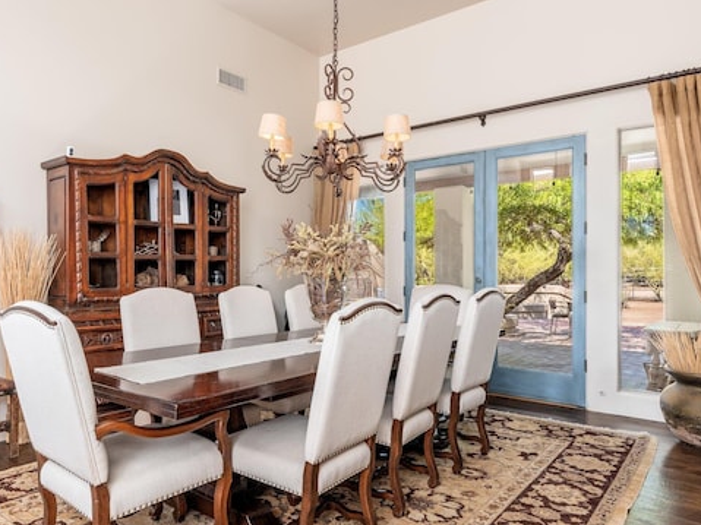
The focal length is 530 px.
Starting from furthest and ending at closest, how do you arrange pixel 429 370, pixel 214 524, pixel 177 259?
pixel 177 259 > pixel 429 370 > pixel 214 524

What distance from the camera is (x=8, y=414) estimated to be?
3491 millimetres

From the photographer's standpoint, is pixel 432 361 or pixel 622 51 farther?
pixel 622 51

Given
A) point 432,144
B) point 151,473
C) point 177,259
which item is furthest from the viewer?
point 432,144

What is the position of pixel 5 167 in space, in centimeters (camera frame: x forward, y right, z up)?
(359, -239, 66)

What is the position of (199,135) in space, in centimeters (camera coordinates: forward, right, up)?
(495, -142, 120)

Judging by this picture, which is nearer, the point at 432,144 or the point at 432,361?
the point at 432,361

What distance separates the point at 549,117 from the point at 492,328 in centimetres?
240

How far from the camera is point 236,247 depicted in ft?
15.6

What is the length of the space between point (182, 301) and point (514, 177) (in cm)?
319

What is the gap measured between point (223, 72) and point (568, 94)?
3186 mm

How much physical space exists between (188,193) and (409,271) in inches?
94.3

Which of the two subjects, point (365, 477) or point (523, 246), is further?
point (523, 246)

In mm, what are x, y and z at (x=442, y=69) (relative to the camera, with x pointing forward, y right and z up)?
(5354, 920, 1935)

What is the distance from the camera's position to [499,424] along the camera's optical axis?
399 centimetres

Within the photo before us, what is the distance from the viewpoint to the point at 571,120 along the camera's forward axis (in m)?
4.58

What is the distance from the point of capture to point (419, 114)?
216 inches

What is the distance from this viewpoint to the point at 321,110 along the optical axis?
301 centimetres

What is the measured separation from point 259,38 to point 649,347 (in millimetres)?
4672

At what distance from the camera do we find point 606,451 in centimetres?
341

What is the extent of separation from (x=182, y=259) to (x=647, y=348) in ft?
12.5

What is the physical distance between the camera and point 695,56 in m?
4.04

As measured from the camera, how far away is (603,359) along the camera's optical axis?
4423 mm
